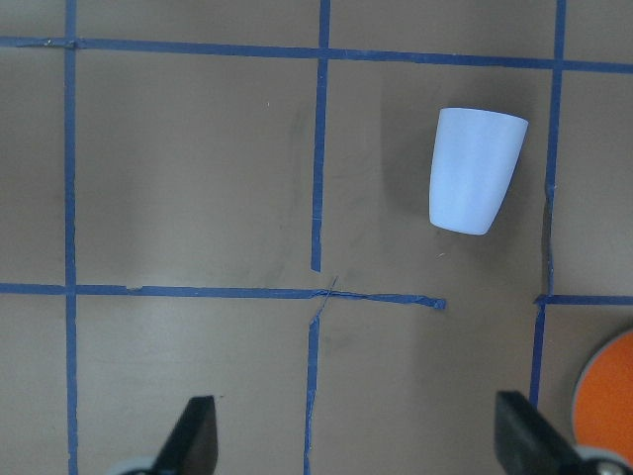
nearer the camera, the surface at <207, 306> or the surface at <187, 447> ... surface at <187, 447>
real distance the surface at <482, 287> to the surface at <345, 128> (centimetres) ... 22
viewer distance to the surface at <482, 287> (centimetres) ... 48
